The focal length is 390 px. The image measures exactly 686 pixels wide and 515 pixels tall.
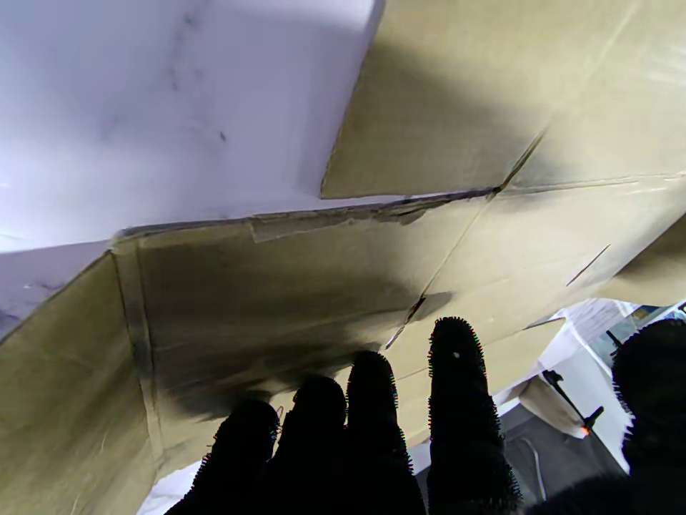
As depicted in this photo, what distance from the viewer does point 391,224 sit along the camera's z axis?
0.09 meters

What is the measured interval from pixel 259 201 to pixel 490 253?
0.273 feet

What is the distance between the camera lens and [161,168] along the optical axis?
0.217 ft

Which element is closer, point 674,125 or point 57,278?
point 57,278

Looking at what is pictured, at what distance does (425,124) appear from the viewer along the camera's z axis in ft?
0.23

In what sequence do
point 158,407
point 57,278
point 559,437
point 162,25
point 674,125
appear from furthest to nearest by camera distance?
1. point 559,437
2. point 674,125
3. point 158,407
4. point 57,278
5. point 162,25

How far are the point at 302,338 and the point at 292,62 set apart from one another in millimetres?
70

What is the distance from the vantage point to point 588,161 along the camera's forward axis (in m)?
0.11

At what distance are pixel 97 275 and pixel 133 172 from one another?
1.9 cm

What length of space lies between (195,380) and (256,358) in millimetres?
15

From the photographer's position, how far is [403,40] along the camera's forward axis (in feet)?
0.20

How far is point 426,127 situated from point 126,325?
0.07 meters

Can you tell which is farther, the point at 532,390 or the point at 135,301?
the point at 532,390

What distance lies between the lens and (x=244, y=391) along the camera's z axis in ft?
0.38

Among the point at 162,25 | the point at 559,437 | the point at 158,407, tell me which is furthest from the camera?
the point at 559,437

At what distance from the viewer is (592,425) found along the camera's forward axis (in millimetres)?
1035

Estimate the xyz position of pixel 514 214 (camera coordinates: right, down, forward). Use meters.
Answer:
(0.052, -0.013, 0.115)

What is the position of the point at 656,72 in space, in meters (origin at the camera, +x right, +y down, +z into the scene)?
(0.079, -0.047, 0.093)

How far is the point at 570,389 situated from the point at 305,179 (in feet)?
4.28

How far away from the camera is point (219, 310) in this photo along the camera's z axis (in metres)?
0.08

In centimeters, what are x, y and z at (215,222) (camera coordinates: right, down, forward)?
(-2.4, -0.7, 7.5)

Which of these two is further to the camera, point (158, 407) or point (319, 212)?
point (158, 407)

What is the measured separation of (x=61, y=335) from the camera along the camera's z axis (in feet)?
0.22
